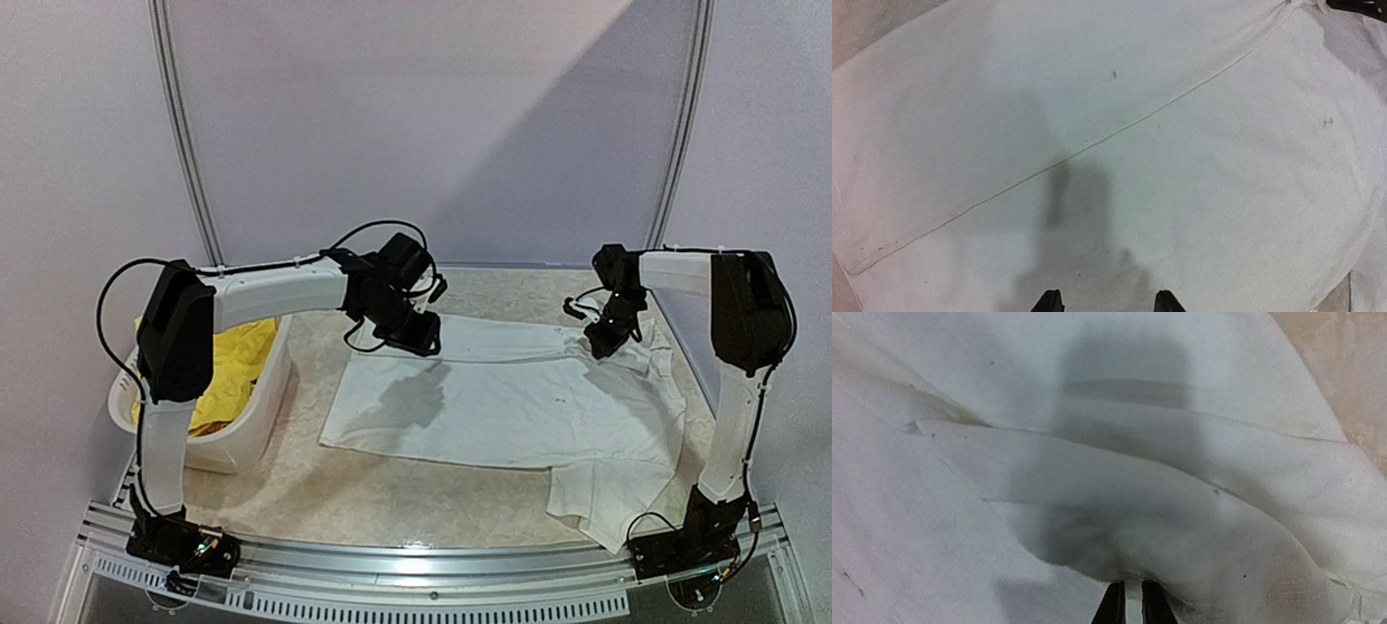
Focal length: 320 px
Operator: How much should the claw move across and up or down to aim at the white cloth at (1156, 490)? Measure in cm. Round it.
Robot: 1 cm right; 3 cm up
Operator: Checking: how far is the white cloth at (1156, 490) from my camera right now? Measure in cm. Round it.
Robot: Roughly 9 cm
